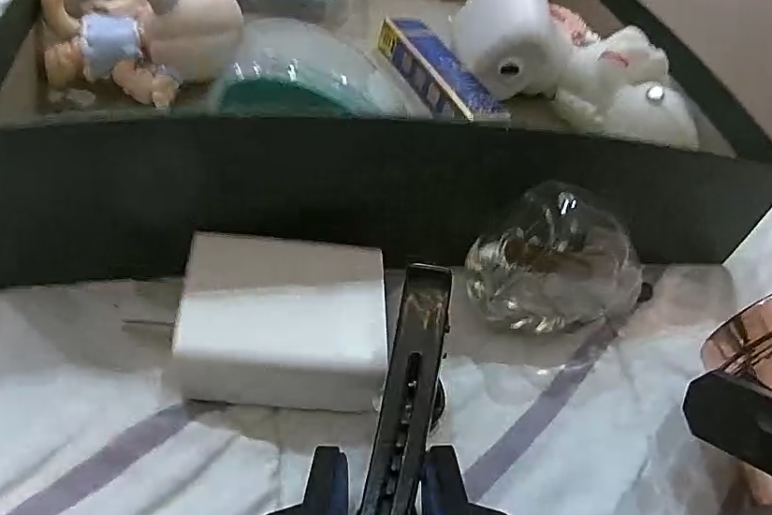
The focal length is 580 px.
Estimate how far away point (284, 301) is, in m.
0.136
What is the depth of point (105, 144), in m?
0.113
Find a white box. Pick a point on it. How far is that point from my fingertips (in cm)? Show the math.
Where the fingertips would meet: pixel (376, 466), depth ≈ 13.1 cm
White box: pixel (279, 322), depth ≈ 13.2 cm
Forward = object depth − fingertip depth = 13.2 − 13.1 = 0.1 cm
Right of the fingertips ≈ -2.2 cm
Down from the fingertips ≈ -3.3 cm
Straight-line distance = √(forward² + right² + down²) = √(0.1² + (-2.2)² + (-3.3)²) = 4.0 cm
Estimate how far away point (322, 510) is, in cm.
9.4
